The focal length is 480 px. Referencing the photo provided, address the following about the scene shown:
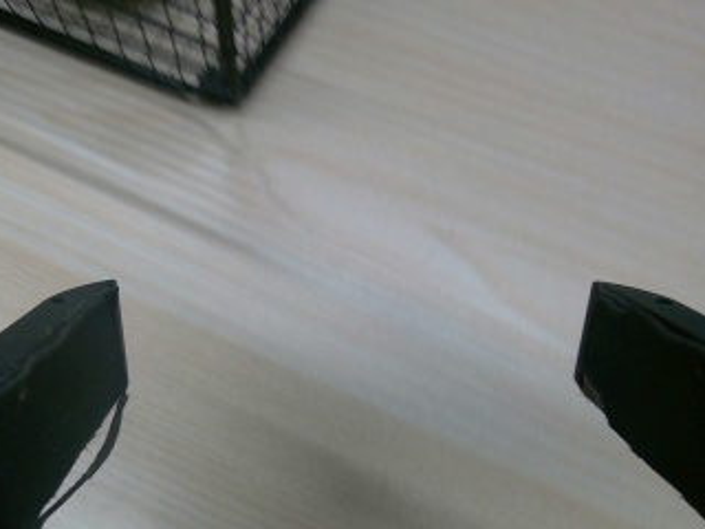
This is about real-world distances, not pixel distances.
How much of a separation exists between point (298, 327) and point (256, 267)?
0.03 m

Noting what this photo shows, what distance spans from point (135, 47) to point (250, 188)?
9.0 cm

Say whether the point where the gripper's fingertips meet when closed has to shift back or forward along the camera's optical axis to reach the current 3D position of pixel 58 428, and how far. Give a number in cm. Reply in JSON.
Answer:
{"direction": "back", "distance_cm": 5.1}

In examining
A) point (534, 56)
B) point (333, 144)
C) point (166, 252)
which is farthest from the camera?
point (534, 56)

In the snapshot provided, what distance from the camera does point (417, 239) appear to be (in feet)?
0.60

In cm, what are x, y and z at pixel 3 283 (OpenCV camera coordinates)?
(-11.9, 0.6, 15.1)

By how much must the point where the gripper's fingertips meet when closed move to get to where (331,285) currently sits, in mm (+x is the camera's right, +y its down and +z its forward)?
(-6, 1, 56)

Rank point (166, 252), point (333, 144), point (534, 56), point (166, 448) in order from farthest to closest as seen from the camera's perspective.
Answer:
point (534, 56), point (333, 144), point (166, 252), point (166, 448)

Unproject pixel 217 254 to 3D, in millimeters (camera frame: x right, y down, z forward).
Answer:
(-48, -4, 167)

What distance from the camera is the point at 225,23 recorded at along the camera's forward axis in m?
0.17

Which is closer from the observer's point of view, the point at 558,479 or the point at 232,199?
the point at 558,479

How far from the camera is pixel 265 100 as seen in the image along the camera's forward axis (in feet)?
0.66

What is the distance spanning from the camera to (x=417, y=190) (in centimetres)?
19.1

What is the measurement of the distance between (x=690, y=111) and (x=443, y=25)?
0.12m

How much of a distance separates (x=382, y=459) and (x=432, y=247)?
0.08m

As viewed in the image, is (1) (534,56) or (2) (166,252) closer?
(2) (166,252)

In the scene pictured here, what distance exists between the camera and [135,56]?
0.655 ft

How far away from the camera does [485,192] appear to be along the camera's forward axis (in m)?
0.20

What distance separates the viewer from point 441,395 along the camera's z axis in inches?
6.24

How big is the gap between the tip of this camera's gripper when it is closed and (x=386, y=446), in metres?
0.06

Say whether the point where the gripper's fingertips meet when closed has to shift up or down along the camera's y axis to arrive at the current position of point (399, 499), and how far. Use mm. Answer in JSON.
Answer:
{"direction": "down", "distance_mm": 63}

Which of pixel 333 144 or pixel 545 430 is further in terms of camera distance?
pixel 333 144

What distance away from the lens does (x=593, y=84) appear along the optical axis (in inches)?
9.06

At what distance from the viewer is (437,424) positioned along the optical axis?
0.507 ft

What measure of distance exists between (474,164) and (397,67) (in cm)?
5.9

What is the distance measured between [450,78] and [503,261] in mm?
91

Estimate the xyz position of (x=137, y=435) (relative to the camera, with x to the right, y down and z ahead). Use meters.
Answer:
(-0.065, 0.052, 0.139)
